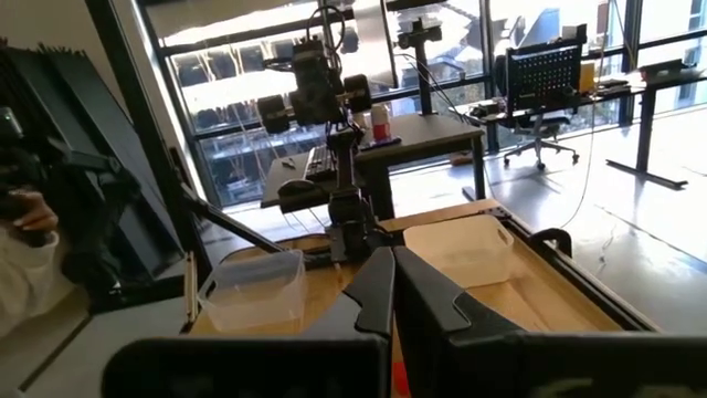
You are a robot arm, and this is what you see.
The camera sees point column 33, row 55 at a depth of 2.24 m.
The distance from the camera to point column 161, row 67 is 3.32 m.
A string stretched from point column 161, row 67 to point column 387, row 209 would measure 3.12 m.
